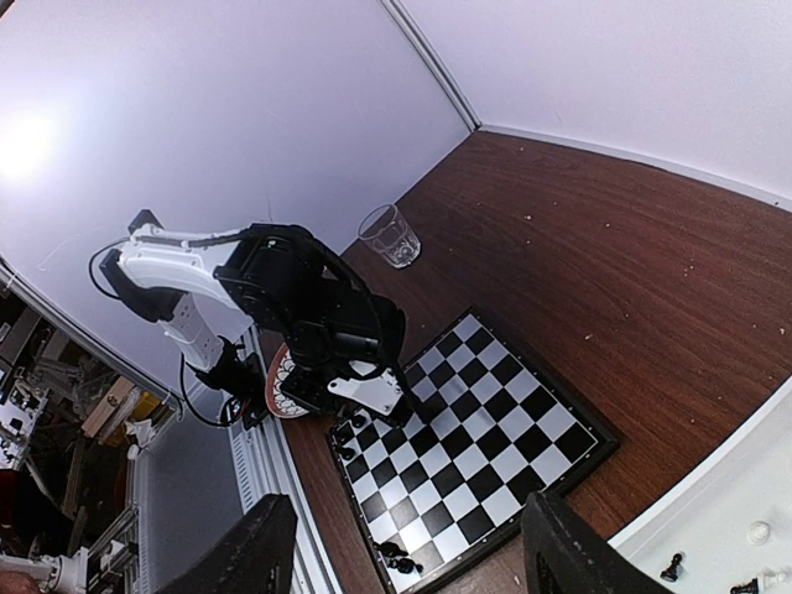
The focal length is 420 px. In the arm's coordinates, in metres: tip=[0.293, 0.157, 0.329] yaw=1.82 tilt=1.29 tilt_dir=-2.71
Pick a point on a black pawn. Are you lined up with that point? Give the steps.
Black pawn: at (670, 574)
Where the gripper would land if it went straight down: (603, 585)
Gap right in the image ≈ 0.060 m
Gap up in the image ≈ -0.009 m (measured in the arm's xy plane; from this camera angle, the point appears above the landing spot)
Image right, in the arm's axes = (cos(yaw), sin(yaw)) = (cos(1.82), sin(1.82)) = (-0.247, 0.969)
Image up, in the arm's axes = (-sin(yaw), cos(yaw)) = (-0.969, -0.247)
Move = gap right × image right + gap up × image up = 0.060 × (-0.247, 0.969) + (-0.009) × (-0.969, -0.247) = (-0.006, 0.060) m
New position = tip + move = (0.293, 0.157) + (-0.006, 0.060) = (0.287, 0.217) m
Distance to move = √((-0.006)² + 0.060²) = 0.060 m
Lined up (within 0.02 m)? 0.060 ≥ 0.02, so no
